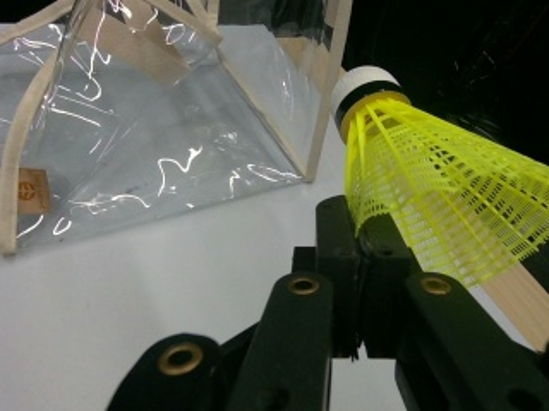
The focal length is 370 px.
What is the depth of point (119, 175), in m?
0.31
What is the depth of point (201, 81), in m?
0.42
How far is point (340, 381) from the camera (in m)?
0.26
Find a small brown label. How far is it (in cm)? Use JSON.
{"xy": [35, 190], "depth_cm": 25.4}
